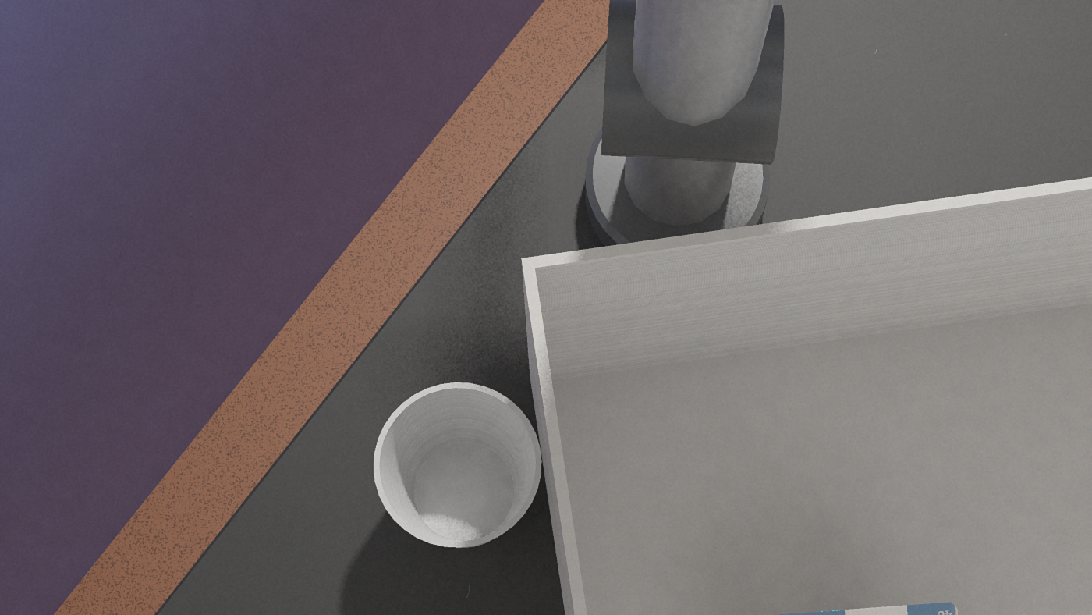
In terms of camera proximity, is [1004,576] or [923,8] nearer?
[1004,576]

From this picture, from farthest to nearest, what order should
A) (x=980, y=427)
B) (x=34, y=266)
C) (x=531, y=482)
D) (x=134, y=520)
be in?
(x=134, y=520) → (x=34, y=266) → (x=980, y=427) → (x=531, y=482)

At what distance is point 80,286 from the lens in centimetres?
146.6

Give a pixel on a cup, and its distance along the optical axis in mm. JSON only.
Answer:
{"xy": [457, 464], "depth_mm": 1204}

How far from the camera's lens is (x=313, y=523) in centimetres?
120.0

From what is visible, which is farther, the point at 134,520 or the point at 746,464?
the point at 134,520

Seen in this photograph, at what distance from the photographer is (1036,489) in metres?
1.198

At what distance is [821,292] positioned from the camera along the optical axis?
44.16 inches

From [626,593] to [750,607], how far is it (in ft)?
0.219

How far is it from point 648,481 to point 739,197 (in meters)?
0.163

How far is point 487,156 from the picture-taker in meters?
1.978

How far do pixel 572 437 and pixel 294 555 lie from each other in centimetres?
16.4

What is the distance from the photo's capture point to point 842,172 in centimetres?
125.3

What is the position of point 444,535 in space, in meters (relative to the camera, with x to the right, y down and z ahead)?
(-0.055, 0.123, 1.194)

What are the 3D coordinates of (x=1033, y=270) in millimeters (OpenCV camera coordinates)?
(252, -19, 1141)

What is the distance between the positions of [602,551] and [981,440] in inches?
8.52

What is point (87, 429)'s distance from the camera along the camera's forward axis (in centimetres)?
165.4

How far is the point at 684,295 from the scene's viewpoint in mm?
1090
